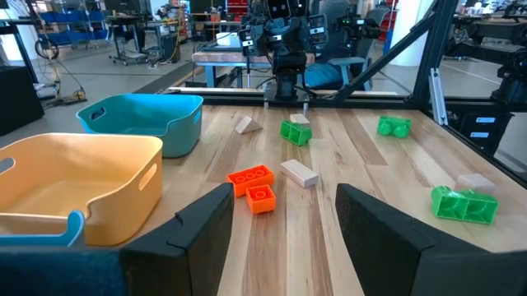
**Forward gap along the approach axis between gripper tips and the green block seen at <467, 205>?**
19.0 centimeters

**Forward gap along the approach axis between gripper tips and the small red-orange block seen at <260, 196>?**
22.2 centimeters

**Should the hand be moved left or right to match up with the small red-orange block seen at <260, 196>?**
left

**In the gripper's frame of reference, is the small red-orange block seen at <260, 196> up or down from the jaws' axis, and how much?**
12.6 centimeters down

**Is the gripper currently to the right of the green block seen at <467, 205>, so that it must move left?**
no

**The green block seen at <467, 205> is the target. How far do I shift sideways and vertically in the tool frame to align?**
24.0 centimeters right, 12.2 centimeters down

